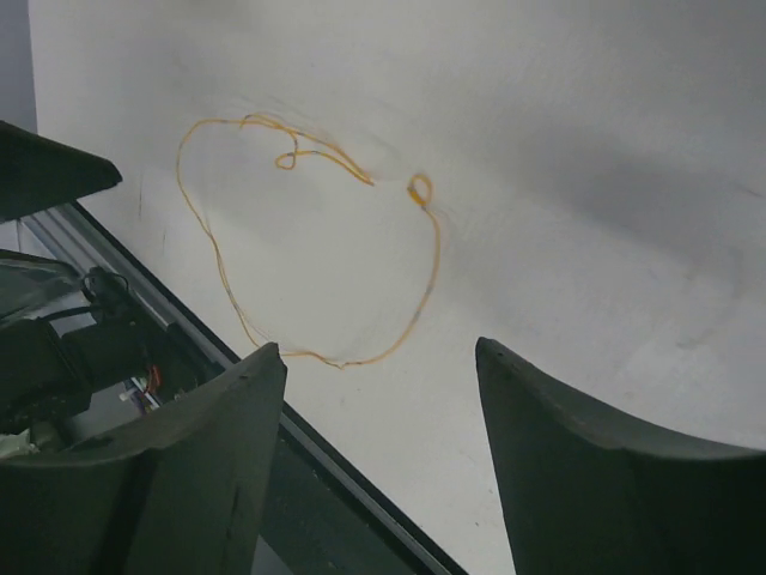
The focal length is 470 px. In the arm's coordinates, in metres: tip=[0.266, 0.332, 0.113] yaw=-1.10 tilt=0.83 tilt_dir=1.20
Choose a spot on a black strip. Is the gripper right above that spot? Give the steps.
Black strip: pixel (333, 485)
Going straight down, the gripper lands at: (504, 274)
Gap right in the picture ≈ -0.123 m
Gap up in the picture ≈ -0.187 m
Picture right, in the arm's axes = (cos(yaw), sin(yaw)) = (cos(-1.10), sin(-1.10)) = (0.454, -0.891)
Picture up, in the arm's axes = (-sin(yaw), cos(yaw)) = (0.891, 0.454)
Move = gap right × picture right + gap up × picture up = -0.123 × (0.454, -0.891) + (-0.187) × (0.891, 0.454) = (-0.222, 0.025) m
New position = tip + move = (0.266, 0.332) + (-0.222, 0.025) = (0.044, 0.357) m
Distance to move = √((-0.222)² + 0.025²) = 0.223 m
Lined up (within 0.02 m)? 0.223 ≥ 0.02, so no
